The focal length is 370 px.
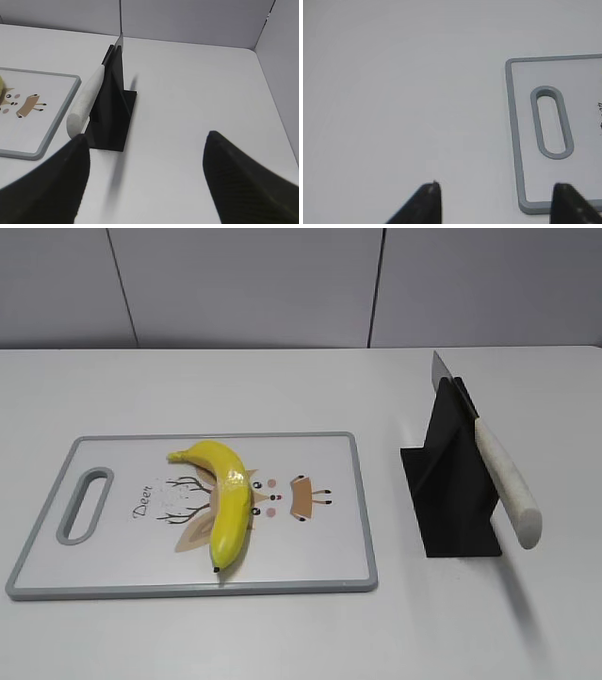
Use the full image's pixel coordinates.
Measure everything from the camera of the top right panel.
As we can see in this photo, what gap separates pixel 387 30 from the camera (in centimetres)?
60.0

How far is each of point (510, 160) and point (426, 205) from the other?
0.319m

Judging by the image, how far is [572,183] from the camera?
378mm

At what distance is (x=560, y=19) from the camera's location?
1.875ft

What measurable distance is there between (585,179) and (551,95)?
126mm

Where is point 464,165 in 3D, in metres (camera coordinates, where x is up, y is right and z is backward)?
(-0.059, 0.014, -0.414)

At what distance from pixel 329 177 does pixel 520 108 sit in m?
0.230

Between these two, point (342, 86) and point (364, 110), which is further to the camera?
point (342, 86)

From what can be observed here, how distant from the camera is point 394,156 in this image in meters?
0.434

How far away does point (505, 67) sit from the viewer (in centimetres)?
50.6

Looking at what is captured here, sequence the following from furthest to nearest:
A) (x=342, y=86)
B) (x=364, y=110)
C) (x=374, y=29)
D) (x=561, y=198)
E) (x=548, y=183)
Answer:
1. (x=374, y=29)
2. (x=342, y=86)
3. (x=364, y=110)
4. (x=548, y=183)
5. (x=561, y=198)

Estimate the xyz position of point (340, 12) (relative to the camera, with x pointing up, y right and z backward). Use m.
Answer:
(0.165, -0.185, -0.647)

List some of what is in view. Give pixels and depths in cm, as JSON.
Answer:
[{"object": "board", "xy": [518, 169], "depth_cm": 39.8}]

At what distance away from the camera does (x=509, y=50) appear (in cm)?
53.7

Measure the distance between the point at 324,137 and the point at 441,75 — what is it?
0.166 m

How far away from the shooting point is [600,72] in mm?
477

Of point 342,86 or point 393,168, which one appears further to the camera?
point 342,86

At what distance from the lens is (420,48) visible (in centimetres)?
56.0
